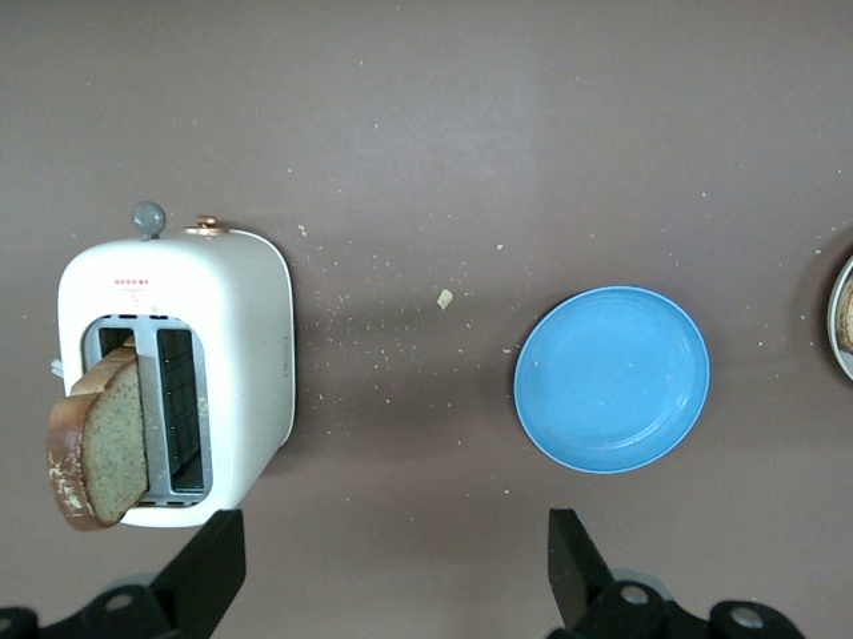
- In standard image coordinates, is the x value of the toaster less than half the image width?
Options: no | yes
- yes
- To push the toaster aside, should the gripper travel along the left or right part of the frame?
Options: right | left
- left
